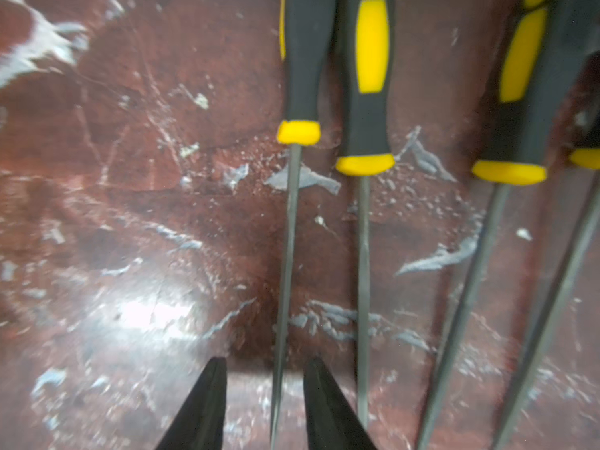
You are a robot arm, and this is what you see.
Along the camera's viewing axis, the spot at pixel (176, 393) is 10.5 cm out.
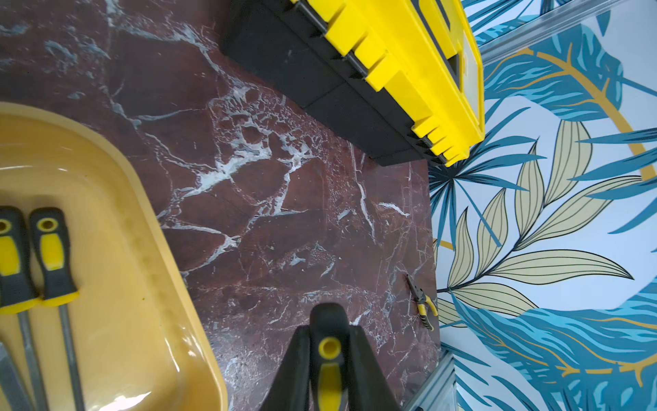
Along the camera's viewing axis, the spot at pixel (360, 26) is 18.6 cm out.
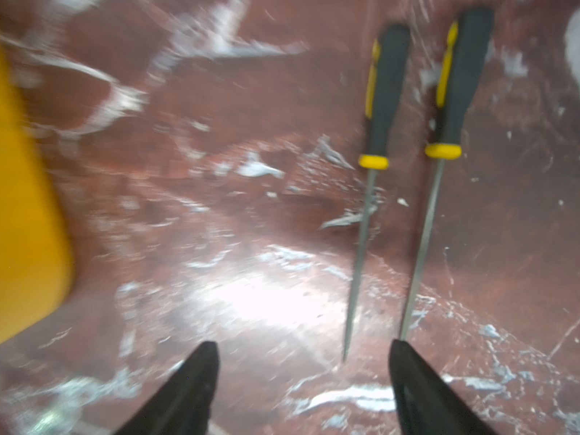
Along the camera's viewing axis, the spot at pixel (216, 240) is 16.0 cm out.
